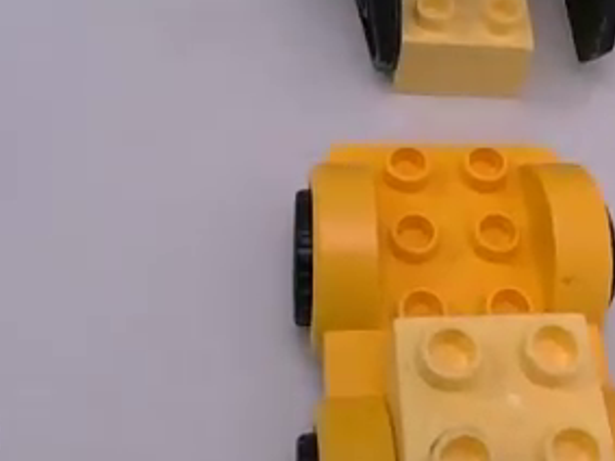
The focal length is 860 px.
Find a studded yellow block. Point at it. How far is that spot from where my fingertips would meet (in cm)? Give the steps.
Where the fingertips would meet: pixel (408, 453), depth ~ 9.5 cm
Studded yellow block: pixel (466, 31), depth ~ 20.4 cm
Forward = object depth - fingertip depth = 20.4 - 9.5 = 10.9 cm
Right of the fingertips ~ 1.4 cm
Down from the fingertips ~ -6.1 cm
Distance = sqrt(forward**2 + right**2 + down**2) = sqrt(10.9**2 + 1.4**2 + (-6.1)**2) = 12.6 cm
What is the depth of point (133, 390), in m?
0.163
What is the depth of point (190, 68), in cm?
21.2
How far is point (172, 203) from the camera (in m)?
0.189
